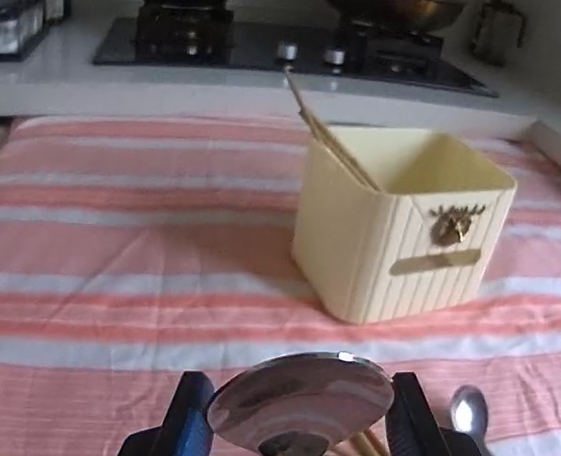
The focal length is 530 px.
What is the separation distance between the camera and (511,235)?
0.596 metres

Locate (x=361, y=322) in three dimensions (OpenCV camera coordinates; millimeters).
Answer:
(67, 78, 434)

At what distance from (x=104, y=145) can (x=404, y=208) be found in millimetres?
435

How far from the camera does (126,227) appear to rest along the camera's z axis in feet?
1.677

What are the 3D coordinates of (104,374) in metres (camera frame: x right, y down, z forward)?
(-0.125, 0.103, 0.354)

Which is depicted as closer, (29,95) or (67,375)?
(67,375)

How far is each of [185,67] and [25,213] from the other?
41.2 centimetres

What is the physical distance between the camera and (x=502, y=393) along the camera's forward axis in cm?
38.5

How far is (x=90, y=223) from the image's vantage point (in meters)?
0.508

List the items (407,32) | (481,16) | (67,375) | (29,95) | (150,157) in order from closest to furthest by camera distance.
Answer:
1. (67,375)
2. (150,157)
3. (29,95)
4. (407,32)
5. (481,16)

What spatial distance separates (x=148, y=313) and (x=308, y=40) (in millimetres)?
845

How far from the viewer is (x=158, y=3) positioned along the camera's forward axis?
929mm

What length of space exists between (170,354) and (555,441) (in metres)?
0.301

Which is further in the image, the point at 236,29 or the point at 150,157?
the point at 236,29

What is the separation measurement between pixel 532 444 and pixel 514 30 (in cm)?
119.2

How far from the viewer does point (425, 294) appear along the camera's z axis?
0.445m

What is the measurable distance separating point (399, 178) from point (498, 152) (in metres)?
0.423

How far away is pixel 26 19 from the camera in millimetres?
834

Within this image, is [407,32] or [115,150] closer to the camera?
[115,150]

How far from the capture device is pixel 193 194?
22.86 inches

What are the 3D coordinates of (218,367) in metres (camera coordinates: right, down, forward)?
(-0.045, 0.101, 0.377)

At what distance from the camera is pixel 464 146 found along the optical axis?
0.491 m

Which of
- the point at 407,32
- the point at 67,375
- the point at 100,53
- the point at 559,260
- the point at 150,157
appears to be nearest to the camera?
the point at 67,375
